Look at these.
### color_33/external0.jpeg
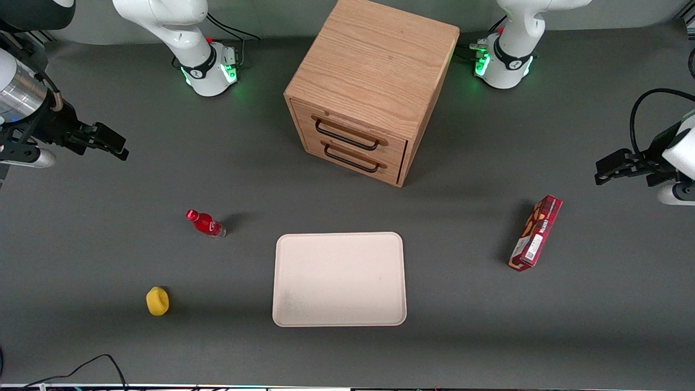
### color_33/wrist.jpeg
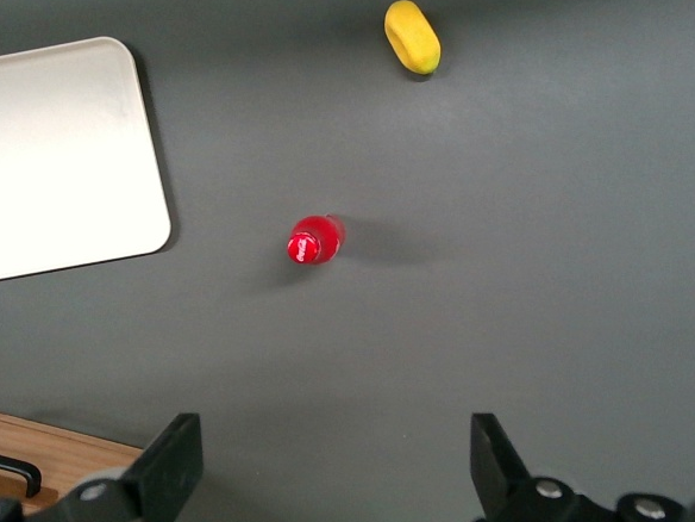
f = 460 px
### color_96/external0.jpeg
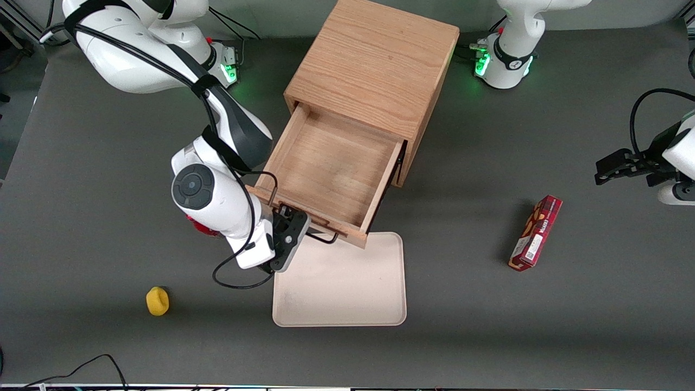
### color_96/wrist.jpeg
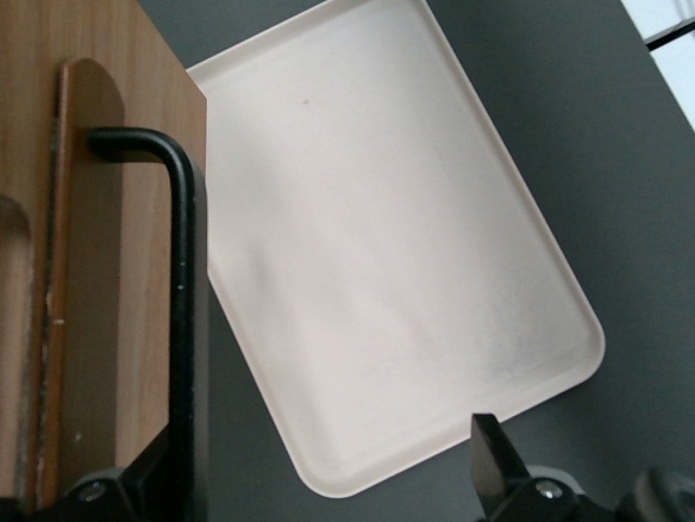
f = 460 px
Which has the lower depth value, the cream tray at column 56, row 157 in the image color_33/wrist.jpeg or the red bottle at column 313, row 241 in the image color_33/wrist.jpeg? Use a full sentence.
Comparing how far the cream tray at column 56, row 157 in the image color_33/wrist.jpeg and the red bottle at column 313, row 241 in the image color_33/wrist.jpeg are from the camera, the nearer is the red bottle.
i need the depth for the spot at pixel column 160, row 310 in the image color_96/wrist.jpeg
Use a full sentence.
The picture puts the spot at pixel column 160, row 310 in the image color_96/wrist.jpeg at a depth of 18.9cm.
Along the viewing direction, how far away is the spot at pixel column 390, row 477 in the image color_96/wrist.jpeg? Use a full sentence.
The depth of the spot at pixel column 390, row 477 in the image color_96/wrist.jpeg is 37.4cm.
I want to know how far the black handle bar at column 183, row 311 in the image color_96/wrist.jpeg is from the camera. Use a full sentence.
The camera sees the black handle bar at column 183, row 311 in the image color_96/wrist.jpeg at a depth of 12.6cm.
